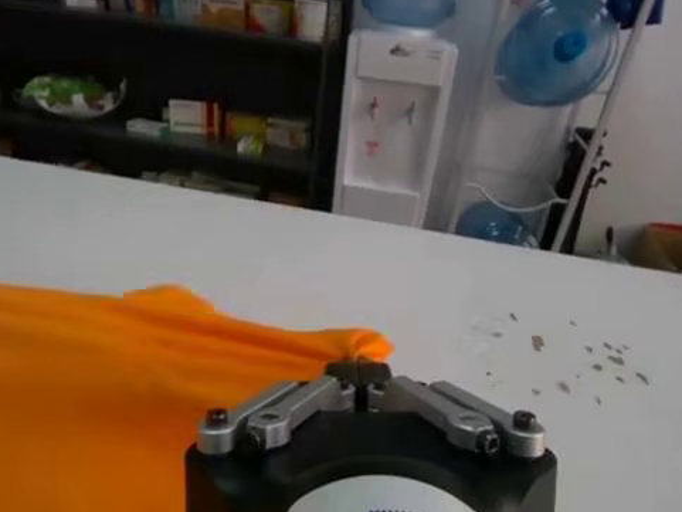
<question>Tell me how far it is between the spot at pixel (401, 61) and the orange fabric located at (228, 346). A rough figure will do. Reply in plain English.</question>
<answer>A straight line from the spot at pixel (401, 61) to the orange fabric located at (228, 346) would be 114 cm long.</answer>
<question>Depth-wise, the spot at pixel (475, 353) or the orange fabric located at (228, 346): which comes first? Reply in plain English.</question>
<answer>Between the spot at pixel (475, 353) and the orange fabric located at (228, 346), the one more in the foreground is the orange fabric located at (228, 346).</answer>
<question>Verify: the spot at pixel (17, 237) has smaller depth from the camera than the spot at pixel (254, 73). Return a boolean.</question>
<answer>true</answer>
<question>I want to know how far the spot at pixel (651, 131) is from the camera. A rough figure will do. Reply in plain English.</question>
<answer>The depth of the spot at pixel (651, 131) is 157 cm.</answer>
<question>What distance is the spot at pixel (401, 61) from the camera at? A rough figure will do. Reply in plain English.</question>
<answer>The spot at pixel (401, 61) is at a depth of 123 cm.</answer>
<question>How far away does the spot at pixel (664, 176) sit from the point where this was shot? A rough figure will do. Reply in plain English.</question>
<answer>The distance from the camera to the spot at pixel (664, 176) is 164 cm.</answer>
